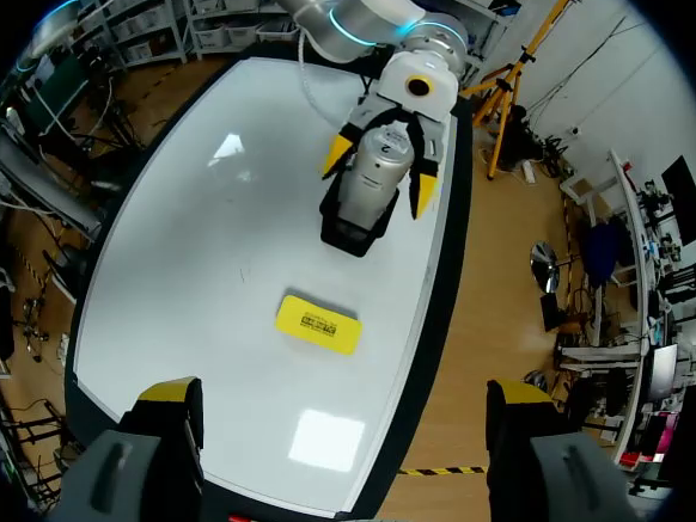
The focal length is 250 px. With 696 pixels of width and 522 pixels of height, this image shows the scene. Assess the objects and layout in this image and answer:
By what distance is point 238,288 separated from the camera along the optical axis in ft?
1.107

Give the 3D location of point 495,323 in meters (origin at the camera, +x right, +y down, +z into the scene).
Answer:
(0.841, 0.342, 1.226)

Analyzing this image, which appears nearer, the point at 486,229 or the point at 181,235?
the point at 181,235

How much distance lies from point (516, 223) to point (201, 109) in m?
1.793

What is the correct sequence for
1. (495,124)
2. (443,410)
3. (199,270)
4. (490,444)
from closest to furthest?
1. (490,444)
2. (199,270)
3. (443,410)
4. (495,124)

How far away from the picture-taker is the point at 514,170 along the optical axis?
4.989ft

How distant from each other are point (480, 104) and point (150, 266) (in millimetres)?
2394

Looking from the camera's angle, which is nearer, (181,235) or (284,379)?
(284,379)

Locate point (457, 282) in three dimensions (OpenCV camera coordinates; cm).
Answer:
(18.3, 3.4, 39.3)

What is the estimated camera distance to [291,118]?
0.434 m

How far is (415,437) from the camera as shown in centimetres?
100.5

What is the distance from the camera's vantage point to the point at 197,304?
0.321 meters

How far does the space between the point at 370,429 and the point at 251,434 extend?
0.572ft

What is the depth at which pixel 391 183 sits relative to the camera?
8.45 inches

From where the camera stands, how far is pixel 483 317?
4.022 ft

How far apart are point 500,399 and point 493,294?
144.1 cm

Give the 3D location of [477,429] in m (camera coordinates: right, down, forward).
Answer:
(0.739, 0.934, 1.045)

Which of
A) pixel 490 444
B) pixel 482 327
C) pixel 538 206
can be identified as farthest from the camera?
pixel 538 206

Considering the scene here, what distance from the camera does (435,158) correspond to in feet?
0.803

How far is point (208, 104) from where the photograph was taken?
1.394ft

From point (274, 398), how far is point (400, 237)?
1.008 feet

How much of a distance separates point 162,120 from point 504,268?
2578 mm

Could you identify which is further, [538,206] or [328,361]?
[538,206]
